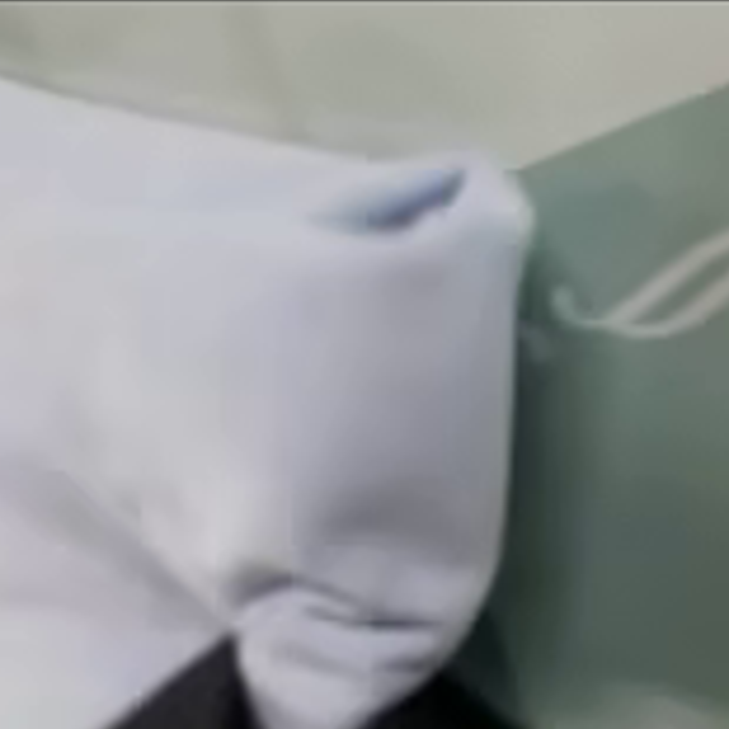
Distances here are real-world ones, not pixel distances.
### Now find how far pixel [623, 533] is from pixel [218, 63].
~3.2 inches.

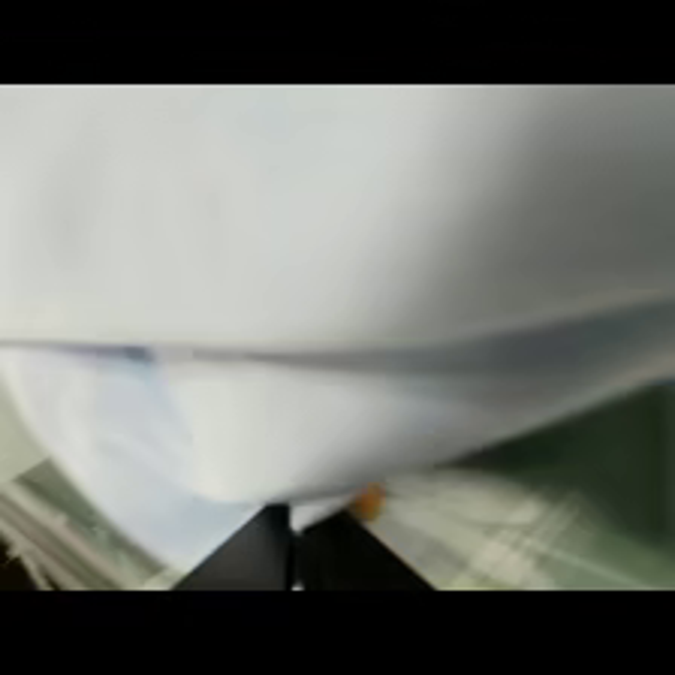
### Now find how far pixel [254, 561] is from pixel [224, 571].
~0.3 inches.

